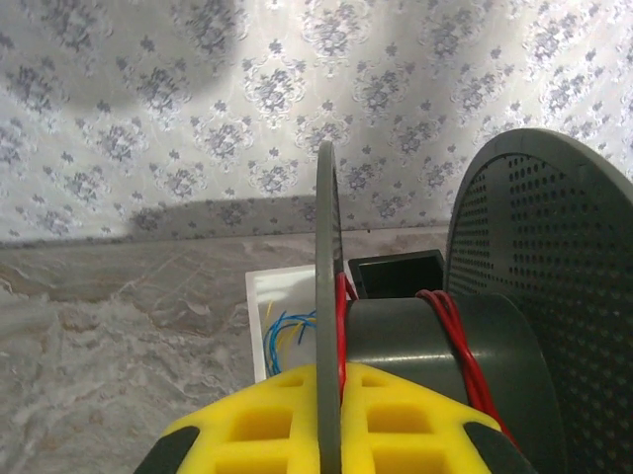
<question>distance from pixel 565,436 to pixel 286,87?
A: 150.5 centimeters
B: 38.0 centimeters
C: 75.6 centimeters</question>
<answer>B</answer>
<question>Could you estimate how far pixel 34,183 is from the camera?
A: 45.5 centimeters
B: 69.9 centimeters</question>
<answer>A</answer>
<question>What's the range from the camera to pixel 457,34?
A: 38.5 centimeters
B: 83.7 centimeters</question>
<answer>A</answer>
